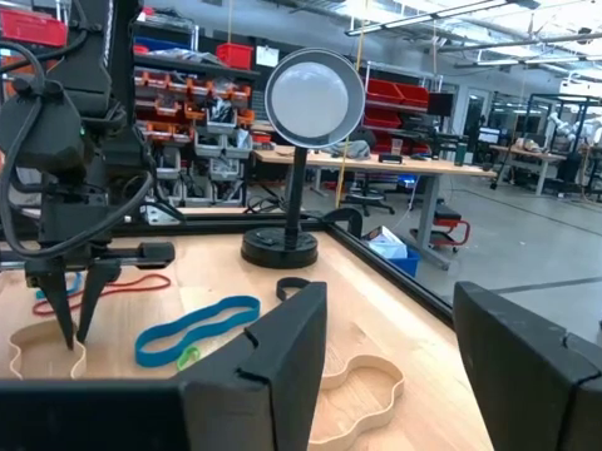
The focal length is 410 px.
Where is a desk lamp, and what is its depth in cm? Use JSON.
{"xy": [315, 89], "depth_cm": 49.6}
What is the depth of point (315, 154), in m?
2.524
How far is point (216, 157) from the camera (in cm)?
219.7
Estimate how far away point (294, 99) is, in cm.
49.9
